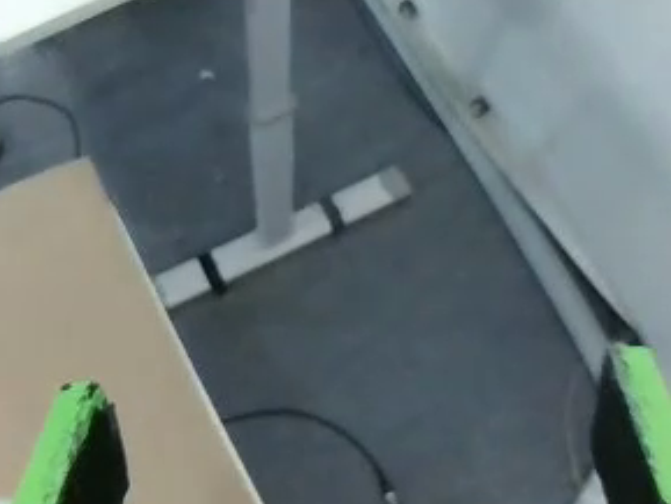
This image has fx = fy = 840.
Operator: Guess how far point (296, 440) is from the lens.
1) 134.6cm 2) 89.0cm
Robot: 1
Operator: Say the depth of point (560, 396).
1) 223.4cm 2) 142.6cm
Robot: 2
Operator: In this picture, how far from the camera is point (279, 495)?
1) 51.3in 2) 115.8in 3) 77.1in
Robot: 1
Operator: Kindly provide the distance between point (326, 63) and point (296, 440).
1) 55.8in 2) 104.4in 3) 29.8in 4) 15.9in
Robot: 3
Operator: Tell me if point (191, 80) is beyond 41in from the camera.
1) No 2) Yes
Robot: 2
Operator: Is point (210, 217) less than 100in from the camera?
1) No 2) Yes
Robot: 2
